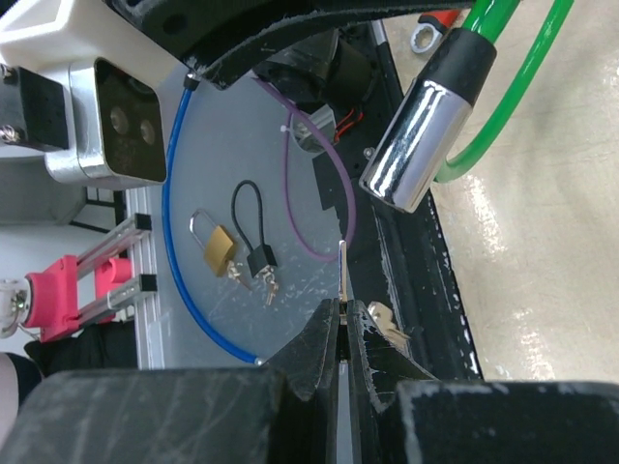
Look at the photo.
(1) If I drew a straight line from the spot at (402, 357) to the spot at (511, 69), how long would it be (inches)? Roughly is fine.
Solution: The distance is about 14 inches.
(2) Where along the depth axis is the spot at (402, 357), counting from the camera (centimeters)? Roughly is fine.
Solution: The camera is 9 centimeters from the spot at (402, 357).
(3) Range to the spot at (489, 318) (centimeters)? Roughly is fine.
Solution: Roughly 34 centimeters.
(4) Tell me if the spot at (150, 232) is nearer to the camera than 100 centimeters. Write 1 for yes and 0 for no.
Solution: 1
